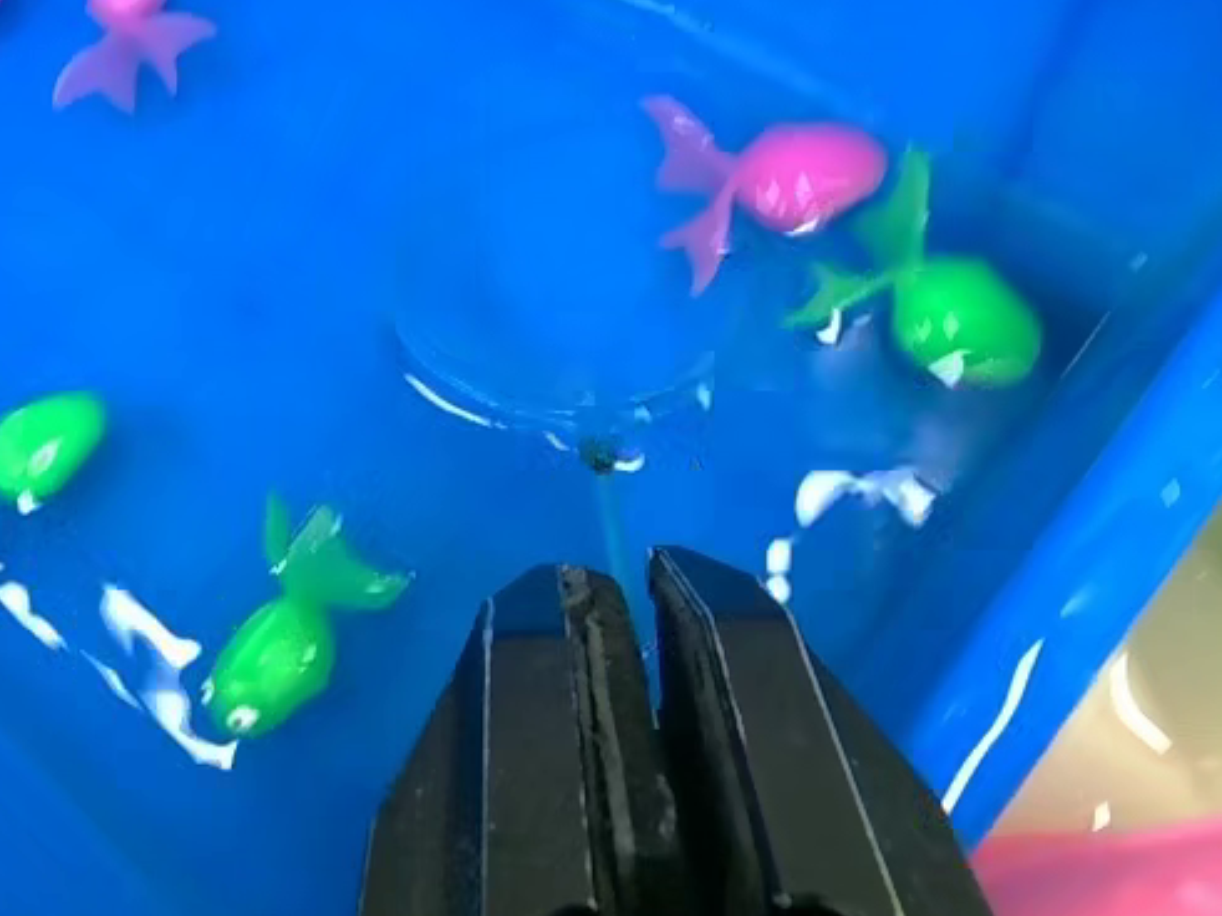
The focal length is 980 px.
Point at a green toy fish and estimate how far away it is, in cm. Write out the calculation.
Location: (961, 322)
Opposite edges: (868, 250), (1027, 375)
Size in pixels = √((1027 - 868)² + (375 - 250)²) = 202 px
Actual size ≈ 3.4 cm
Depth = focal length × actual size / size in pixels = 980 × 3.4 / 202 = 16.5 cm
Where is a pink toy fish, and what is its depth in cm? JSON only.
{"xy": [800, 175], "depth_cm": 17.2}
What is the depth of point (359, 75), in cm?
19.9
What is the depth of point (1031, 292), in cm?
16.6
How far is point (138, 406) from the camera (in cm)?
18.1
